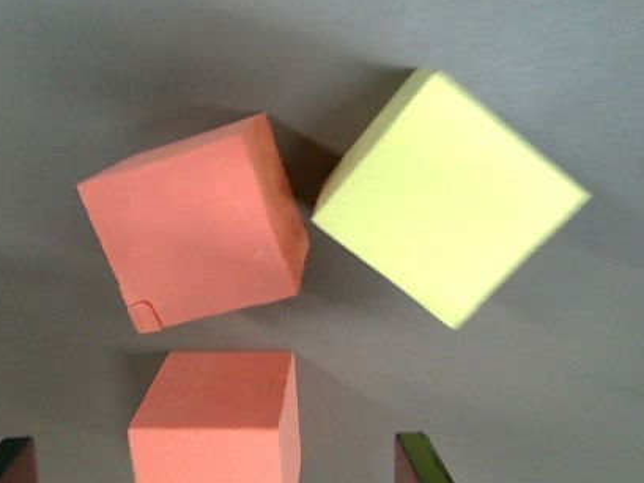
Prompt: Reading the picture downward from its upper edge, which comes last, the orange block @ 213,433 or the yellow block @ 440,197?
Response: the orange block

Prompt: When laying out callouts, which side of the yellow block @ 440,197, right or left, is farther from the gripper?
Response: right

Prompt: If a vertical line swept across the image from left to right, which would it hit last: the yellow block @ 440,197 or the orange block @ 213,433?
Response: the yellow block

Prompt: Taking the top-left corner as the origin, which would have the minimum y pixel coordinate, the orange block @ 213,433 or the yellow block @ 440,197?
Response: the yellow block

